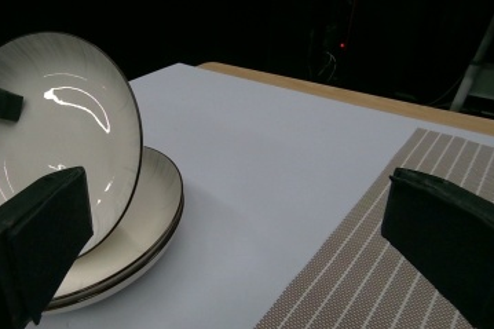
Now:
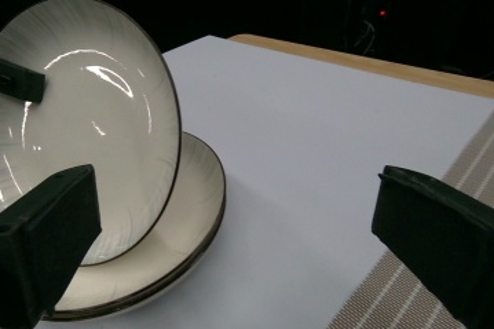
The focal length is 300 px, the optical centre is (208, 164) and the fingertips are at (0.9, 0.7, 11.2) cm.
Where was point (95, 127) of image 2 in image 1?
[66, 142]
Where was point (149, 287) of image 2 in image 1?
[111, 277]
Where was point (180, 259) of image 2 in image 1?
[141, 253]
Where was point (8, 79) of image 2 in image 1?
out of view
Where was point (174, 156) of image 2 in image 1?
[136, 163]
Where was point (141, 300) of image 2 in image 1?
[104, 291]
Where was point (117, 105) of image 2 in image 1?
[87, 123]
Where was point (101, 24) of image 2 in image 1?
[76, 55]
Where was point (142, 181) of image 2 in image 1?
[107, 186]
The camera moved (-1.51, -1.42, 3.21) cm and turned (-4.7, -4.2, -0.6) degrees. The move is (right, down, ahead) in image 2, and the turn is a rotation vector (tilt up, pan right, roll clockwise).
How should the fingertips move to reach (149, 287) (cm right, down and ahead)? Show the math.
Match in image 1: (111, 277)
Lens distortion: small
With the camera's turn undone = (111, 277) rotated by (4.7, 4.2, 0.6) degrees = (136, 247)
Parallax in y = 247 - 287 = -40 px
Pixels from centre = 247 - 164 = 83 px
Depth = (focal length × move down - pixels from centre × move ahead) / parallax = (300 × (-1.42) - 83 × 3.21) / (-40) = (-426 - 266.43) / (-40) = -692.43 / (-40) = 17.3 cm
Right of the camera = (x - centre x) × depth / focal length = (149 - 208) × 17.3 / 300 = -3.4 cm
Down from the camera = (y - centre y) × depth / focal length = (287 - 164) × 17.3 / 300 = 7.1 cm
Offset = (right, down, depth) - fingertips = (-3.4, 7.1, 17.3) - (0.9, 0.7, 11.2) = (-4.3, 6.4, 6.1) cm
Between the fingers? no
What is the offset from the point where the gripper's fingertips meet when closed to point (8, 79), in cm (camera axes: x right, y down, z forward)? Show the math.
Match in image 1: out of view, so can't triangulate
Depth ≈ 21.4 cm
Right of the camera ≈ -14.4 cm
Down from the camera ≈ -6.2 cm
Offset = (right, down, depth) - fingertips = (-14.4, -6.2, 21.4) - (0.9, 0.7, 11.2) = (-15.3, -6.9, 10.2) cm
Between the fingers? no
